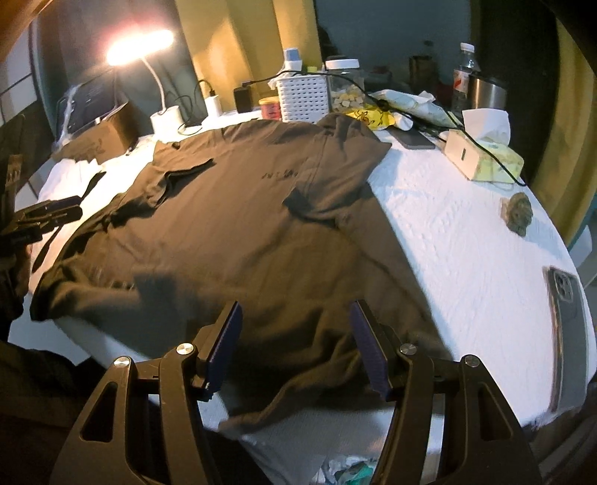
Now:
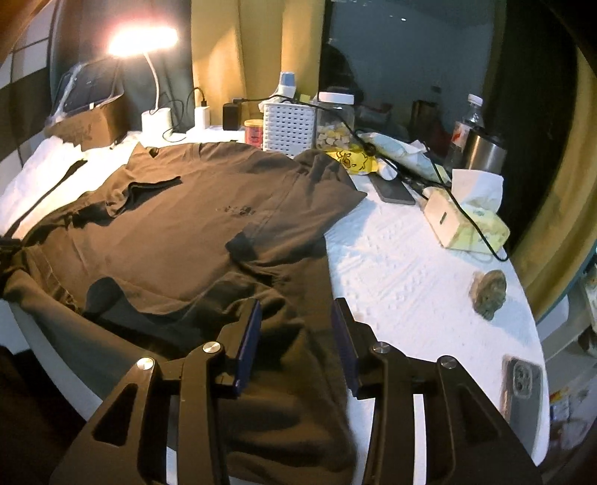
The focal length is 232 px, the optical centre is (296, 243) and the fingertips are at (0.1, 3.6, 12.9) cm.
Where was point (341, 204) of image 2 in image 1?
[372, 154]
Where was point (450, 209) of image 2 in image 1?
[467, 145]
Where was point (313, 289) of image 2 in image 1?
[373, 222]
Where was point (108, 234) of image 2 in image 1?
[155, 223]
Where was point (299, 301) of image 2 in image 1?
[364, 232]
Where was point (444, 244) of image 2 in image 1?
[469, 177]
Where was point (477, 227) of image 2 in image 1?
[495, 157]
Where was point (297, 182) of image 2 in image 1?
[327, 143]
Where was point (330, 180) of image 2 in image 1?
[356, 136]
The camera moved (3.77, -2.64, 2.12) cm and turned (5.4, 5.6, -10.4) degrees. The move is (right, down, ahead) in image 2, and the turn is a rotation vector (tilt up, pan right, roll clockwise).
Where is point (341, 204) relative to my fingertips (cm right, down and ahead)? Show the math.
Match in image 1: (372, 154)
Lens distortion: too large to triangulate
Depth by eye ≈ 29.0 cm
Right of the camera ≈ 5.8 cm
Down from the camera ≈ -5.0 cm
From the fingertips = (right, down, depth) - fingertips = (5.8, -5.0, 29.0) - (0.1, 3.6, 12.9) = (5.7, -8.6, 16.1) cm
Between the fingers? no
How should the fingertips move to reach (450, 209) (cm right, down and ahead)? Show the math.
Match in image 1: (467, 145)
Lens distortion: too large to triangulate
Depth by eye ≈ 25.2 cm
Right of the camera ≈ 20.1 cm
Down from the camera ≈ -4.4 cm
From the fingertips = (right, down, depth) - fingertips = (20.1, -4.4, 25.2) - (0.1, 3.6, 12.9) = (20.0, -8.0, 12.3) cm
Between the fingers? no
